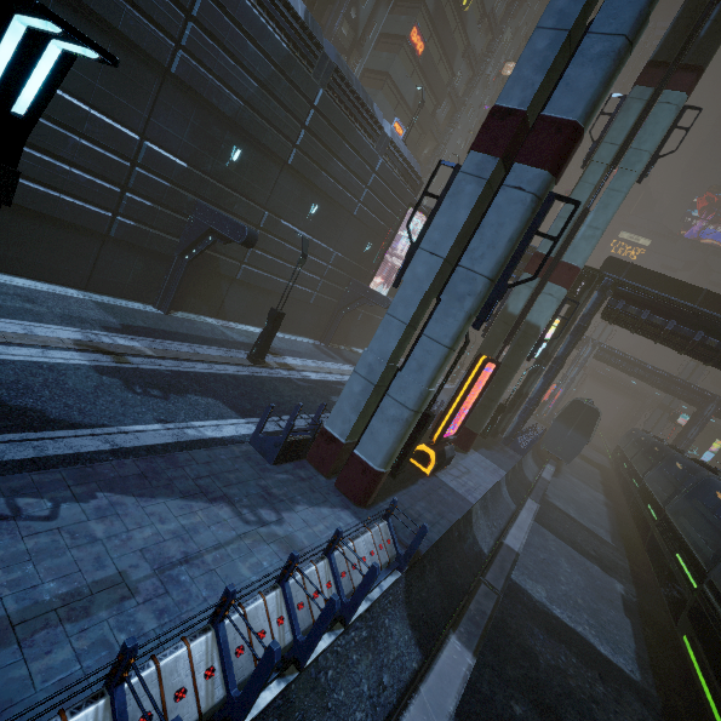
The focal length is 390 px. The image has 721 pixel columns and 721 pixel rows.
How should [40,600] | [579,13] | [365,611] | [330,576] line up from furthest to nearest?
[579,13] → [365,611] → [330,576] → [40,600]

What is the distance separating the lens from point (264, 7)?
14.7 m

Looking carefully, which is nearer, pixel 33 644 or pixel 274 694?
pixel 33 644

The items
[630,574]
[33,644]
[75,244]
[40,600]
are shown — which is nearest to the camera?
[33,644]

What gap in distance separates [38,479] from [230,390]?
22.0 ft

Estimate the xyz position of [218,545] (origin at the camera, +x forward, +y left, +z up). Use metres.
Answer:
(6.86, 2.50, -3.27)

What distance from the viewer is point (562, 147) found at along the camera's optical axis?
825 cm

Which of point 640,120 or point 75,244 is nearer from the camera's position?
point 75,244

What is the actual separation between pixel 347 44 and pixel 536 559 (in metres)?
36.4

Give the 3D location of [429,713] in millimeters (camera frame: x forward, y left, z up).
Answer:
(6325, -1118, -5723)

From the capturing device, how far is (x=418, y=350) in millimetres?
9583

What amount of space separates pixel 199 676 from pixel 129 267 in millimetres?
15173

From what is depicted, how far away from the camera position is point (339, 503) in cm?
993

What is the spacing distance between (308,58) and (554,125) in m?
13.5

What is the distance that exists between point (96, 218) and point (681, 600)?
79.8 feet

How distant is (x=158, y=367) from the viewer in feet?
38.9

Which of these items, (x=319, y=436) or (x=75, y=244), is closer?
(x=319, y=436)

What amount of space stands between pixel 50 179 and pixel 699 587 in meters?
24.7

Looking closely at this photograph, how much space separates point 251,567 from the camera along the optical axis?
6771 millimetres

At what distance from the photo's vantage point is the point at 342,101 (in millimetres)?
19418

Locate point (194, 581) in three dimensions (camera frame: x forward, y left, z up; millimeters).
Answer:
(6020, 2572, -3410)

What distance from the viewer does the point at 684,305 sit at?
21.3m

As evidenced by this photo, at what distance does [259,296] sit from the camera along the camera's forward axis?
21347 millimetres
